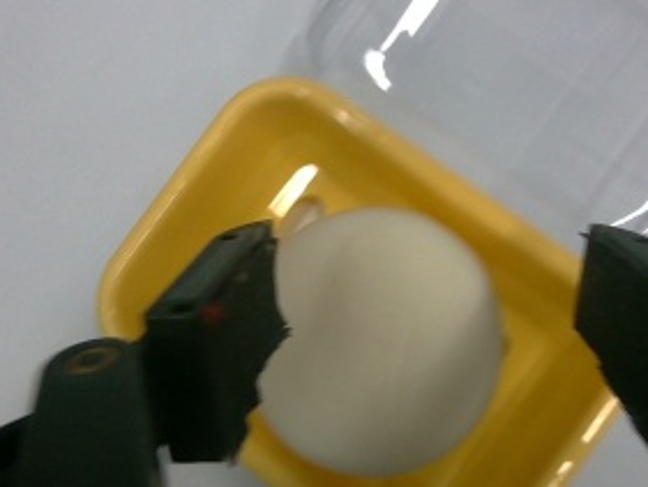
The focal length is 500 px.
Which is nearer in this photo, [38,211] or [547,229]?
[547,229]

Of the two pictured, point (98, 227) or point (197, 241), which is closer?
point (197, 241)

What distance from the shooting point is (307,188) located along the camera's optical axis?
0.175 metres

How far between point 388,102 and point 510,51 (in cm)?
4.5

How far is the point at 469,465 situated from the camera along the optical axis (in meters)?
0.152

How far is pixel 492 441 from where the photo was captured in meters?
0.151

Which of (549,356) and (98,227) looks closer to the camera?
(549,356)

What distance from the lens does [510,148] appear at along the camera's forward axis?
161 millimetres

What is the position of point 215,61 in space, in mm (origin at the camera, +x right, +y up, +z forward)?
(-39, 67, 190)

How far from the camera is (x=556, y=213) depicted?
15.6cm

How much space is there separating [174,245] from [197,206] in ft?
0.046

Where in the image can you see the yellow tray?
(181, 252)

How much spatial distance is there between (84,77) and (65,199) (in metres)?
0.047

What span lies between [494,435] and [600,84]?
0.394 feet

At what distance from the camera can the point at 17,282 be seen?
197mm

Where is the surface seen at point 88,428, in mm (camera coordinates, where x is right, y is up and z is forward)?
(-26, -20, 59)

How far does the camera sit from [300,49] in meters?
0.182

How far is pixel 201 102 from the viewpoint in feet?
0.619
